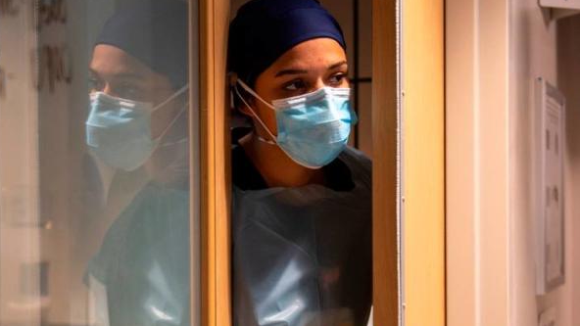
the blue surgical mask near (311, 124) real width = 0.5 ft
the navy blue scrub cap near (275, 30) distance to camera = 6.5 ft
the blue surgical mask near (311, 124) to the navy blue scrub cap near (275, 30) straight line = 0.5 ft
